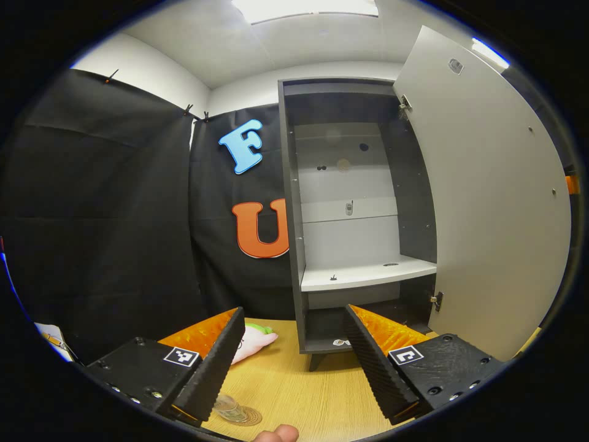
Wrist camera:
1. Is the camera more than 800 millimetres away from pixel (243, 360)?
no
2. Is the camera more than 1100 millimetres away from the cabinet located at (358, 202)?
no
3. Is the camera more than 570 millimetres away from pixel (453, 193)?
no
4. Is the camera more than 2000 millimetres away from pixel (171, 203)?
no
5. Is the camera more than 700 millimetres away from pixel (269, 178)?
yes
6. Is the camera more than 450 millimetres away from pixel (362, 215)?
yes
